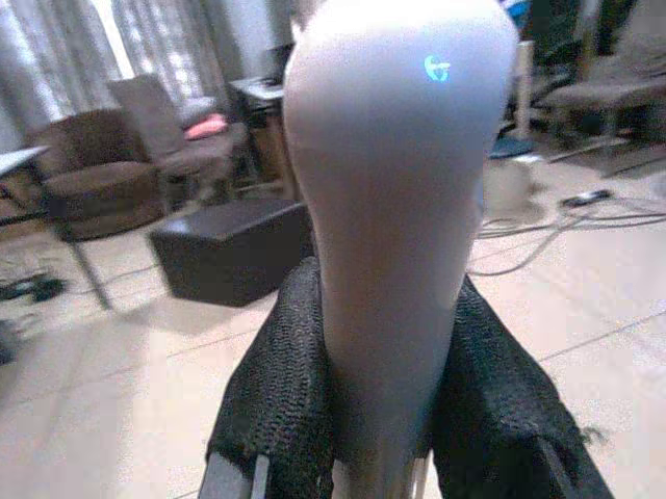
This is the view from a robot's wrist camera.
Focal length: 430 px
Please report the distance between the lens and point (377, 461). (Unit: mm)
The camera is separated from point (377, 461) by 69 millimeters.
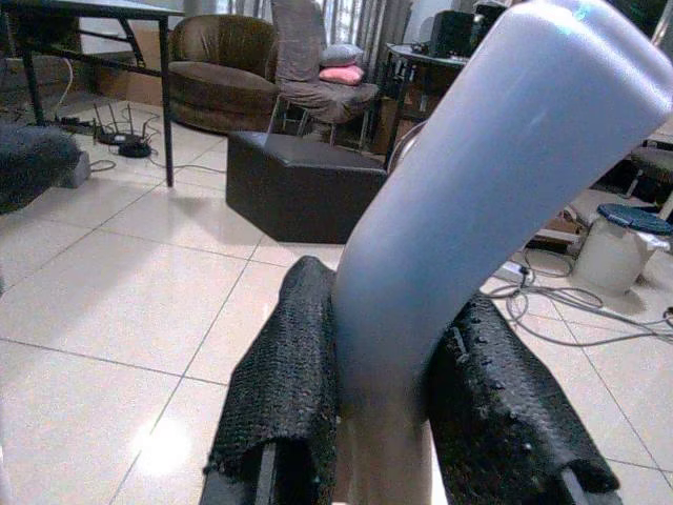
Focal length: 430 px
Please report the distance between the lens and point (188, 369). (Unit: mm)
The camera is separated from point (188, 369) by 914 millimeters.
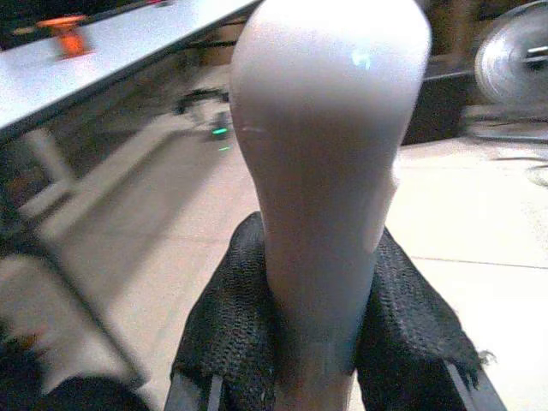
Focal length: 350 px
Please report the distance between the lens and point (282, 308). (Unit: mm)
The camera is separated from point (282, 308) by 63 millimeters.
